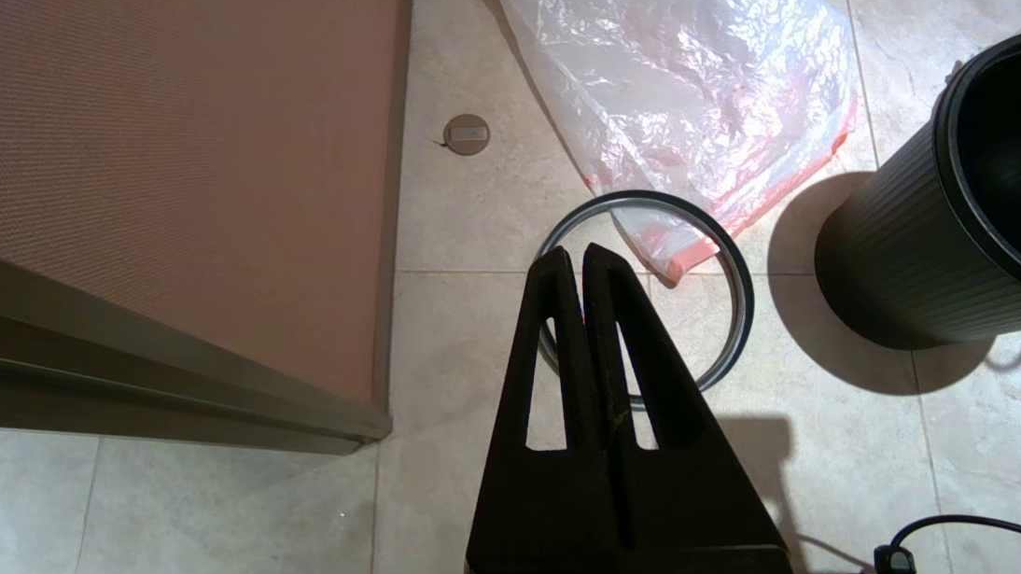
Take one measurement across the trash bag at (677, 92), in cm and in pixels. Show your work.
True size ≈ 41.1 cm
Endpoints: (538, 92), (854, 92)
Size in pixels = 854 − 538 = 316 px
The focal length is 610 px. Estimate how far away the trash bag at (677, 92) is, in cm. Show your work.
Depth = focal length × true size ÷ size in pixels = 610 × 41.1 ÷ 316 = 79.3 cm
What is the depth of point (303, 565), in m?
0.65
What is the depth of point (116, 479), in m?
0.67
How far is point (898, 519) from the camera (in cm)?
66.4
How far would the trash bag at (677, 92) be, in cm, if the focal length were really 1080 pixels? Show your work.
Depth = focal length × true size ÷ size in pixels = 1080 × 41.1 ÷ 316 = 140.5 cm
